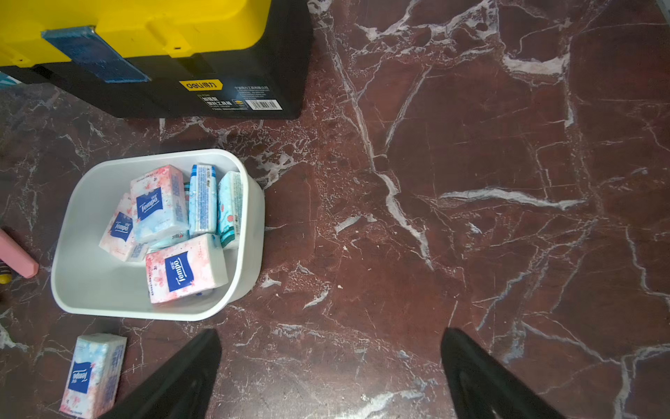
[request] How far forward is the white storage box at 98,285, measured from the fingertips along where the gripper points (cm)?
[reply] 16.0
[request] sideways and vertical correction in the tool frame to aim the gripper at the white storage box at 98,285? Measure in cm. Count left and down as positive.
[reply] [29.4, 13.0]
